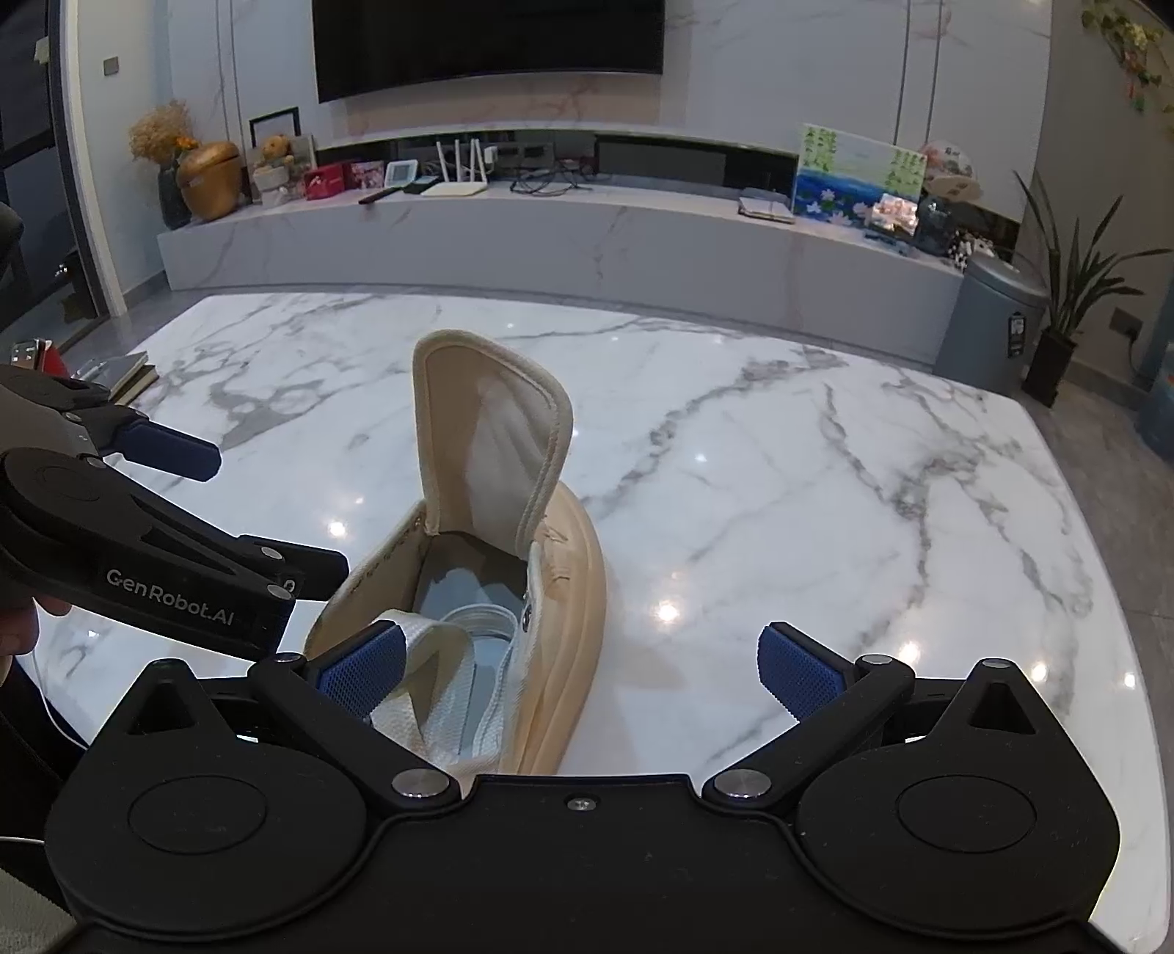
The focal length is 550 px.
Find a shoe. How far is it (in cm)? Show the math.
Pixel: (491, 584)
Edge pixels: (392, 533), (605, 613)
Size in the image = √((605 − 392)² + (613 − 533)²) = 228 px
Real size ≈ 10.5 cm
Distance = focal length × real size / size in the image = 550 × 10.5 / 228 = 25.3 cm
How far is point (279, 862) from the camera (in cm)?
3.9
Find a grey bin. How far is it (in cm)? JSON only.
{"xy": [1000, 306], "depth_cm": 97.8}
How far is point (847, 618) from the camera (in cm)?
28.6
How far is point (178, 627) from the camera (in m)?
0.107
